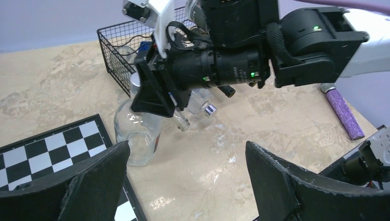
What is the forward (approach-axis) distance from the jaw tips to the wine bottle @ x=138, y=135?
13.0 centimetres.

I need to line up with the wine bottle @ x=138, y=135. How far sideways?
Roughly 10.1 centimetres to the left for the wine bottle @ x=138, y=135.

